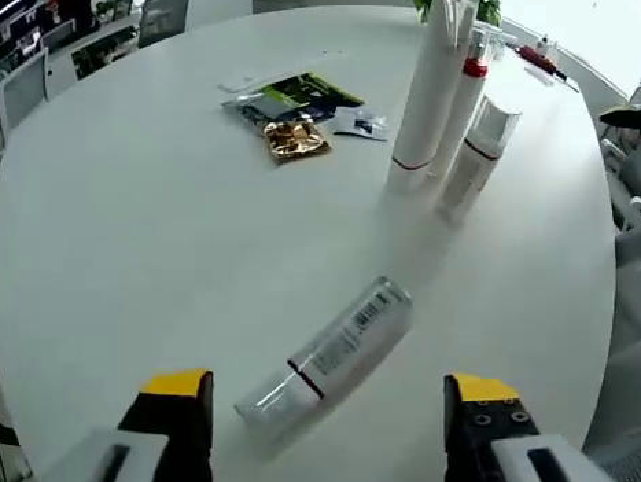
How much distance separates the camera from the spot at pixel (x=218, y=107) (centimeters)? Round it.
~35 cm.
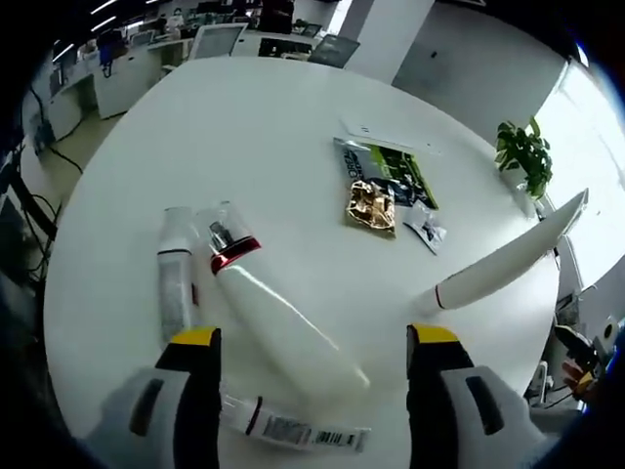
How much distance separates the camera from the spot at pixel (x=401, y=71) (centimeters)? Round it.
~243 cm.
